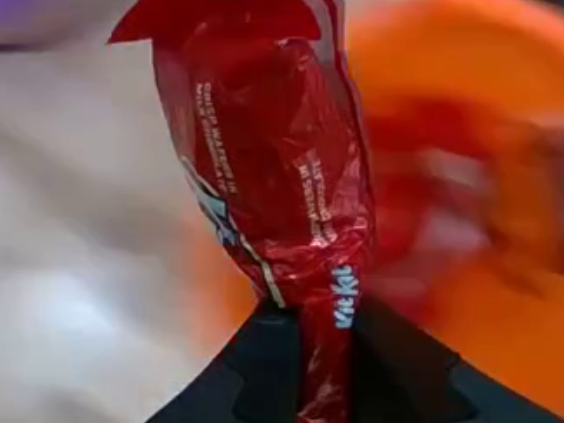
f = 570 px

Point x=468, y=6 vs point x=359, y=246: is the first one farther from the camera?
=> Yes.
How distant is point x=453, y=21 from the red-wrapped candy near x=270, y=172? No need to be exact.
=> The distance is about 12 cm.
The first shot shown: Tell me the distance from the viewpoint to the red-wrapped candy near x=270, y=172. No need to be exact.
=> The depth is 8 cm.
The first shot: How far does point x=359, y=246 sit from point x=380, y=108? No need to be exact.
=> Looks like 16 cm.
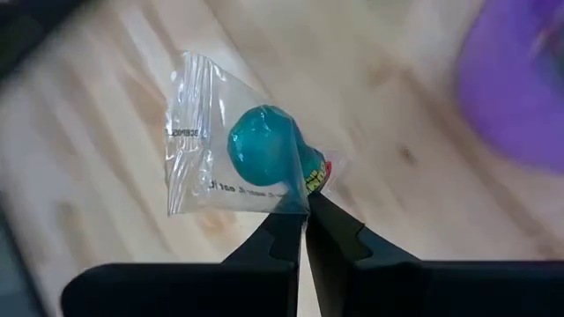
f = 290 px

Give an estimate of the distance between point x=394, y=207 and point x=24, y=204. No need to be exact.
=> Looks like 45 cm.
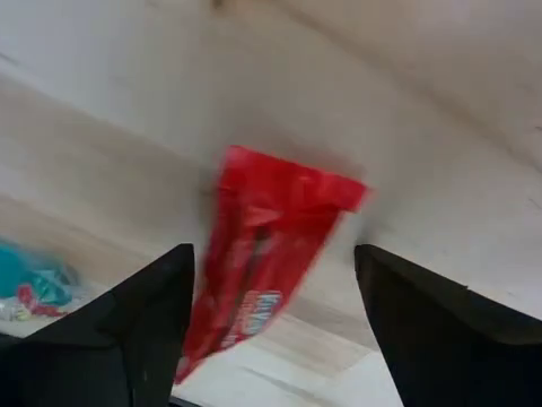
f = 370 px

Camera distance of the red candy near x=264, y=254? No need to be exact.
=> The camera is 10 cm from the red candy near x=264, y=254.
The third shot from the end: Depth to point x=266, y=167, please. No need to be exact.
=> Estimated at 8 cm.
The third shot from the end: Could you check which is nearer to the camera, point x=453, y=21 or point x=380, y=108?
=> The closer one is point x=453, y=21.
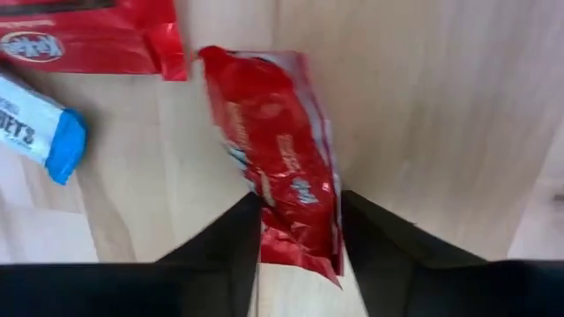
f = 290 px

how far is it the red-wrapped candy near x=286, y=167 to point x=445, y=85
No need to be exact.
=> About 5 cm apart.
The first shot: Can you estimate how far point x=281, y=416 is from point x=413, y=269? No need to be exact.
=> I get 21 cm.
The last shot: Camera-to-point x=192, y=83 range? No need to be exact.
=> Depth: 8 cm.
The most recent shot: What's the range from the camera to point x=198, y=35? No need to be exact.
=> 8 cm, roughly.
